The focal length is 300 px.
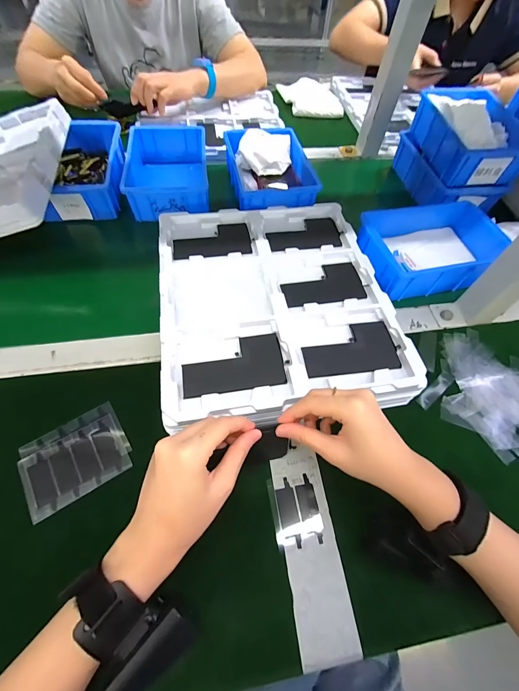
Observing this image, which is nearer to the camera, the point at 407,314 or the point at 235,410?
the point at 235,410

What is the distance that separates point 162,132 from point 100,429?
53.2 cm

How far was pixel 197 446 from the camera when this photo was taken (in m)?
0.22

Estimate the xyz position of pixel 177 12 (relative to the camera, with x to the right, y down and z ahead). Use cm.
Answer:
(-19.5, -79.8, 72.5)

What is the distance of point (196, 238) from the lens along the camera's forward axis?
426mm

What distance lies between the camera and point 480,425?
13.84 inches

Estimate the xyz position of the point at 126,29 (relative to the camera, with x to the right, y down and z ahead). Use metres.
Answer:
(-0.316, -0.753, 0.722)

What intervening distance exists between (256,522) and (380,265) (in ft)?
1.19

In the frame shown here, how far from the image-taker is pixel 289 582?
0.27 m

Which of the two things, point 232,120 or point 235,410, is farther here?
point 232,120

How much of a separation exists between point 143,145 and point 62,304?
32.7 centimetres

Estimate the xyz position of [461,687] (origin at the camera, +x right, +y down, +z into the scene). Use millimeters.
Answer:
(486, 825, 731)

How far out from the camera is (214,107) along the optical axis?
2.334 feet

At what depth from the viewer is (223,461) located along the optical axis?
9.89 inches

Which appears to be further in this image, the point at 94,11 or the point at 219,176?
the point at 94,11

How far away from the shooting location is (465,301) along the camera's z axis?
422mm

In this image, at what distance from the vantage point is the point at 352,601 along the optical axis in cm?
26.2

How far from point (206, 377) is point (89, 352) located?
0.16 metres

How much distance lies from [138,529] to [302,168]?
0.57 m

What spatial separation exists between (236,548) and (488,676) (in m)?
0.91

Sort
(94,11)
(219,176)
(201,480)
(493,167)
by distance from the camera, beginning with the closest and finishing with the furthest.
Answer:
1. (201,480)
2. (493,167)
3. (219,176)
4. (94,11)

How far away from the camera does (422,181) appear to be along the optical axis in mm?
547

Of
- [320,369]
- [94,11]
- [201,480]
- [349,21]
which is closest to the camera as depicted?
[201,480]
